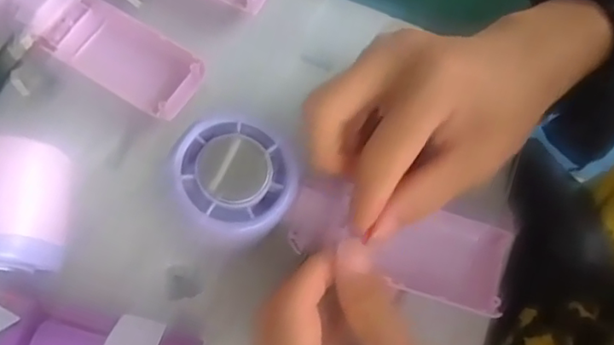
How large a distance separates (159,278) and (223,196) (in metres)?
0.069

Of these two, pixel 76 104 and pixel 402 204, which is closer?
pixel 402 204

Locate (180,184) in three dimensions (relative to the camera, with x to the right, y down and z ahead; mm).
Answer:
(-54, 5, 245)

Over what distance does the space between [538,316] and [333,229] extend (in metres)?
0.151

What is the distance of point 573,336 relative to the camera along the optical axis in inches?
13.28

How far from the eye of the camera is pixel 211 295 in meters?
0.286

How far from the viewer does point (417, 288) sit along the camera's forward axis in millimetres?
273

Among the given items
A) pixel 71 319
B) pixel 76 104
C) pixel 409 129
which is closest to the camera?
pixel 409 129

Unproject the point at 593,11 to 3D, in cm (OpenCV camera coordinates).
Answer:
(14.1, -8.0, 28.7)

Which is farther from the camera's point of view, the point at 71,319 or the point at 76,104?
the point at 76,104

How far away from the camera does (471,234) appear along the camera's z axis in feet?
0.937

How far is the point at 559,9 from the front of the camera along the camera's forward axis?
29.3 centimetres

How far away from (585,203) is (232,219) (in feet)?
0.829

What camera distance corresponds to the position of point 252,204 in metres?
0.247

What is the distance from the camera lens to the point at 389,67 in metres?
0.227

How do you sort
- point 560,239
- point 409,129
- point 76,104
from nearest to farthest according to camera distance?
point 409,129
point 76,104
point 560,239

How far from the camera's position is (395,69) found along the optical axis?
22.7 cm

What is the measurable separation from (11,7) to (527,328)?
1.111 feet

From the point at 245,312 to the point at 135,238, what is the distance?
2.63 inches

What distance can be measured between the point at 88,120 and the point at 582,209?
0.309 m

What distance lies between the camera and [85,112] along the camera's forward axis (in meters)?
0.306

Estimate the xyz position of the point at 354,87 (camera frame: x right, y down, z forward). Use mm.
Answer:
(19, -34, 231)

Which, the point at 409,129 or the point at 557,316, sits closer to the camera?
the point at 409,129
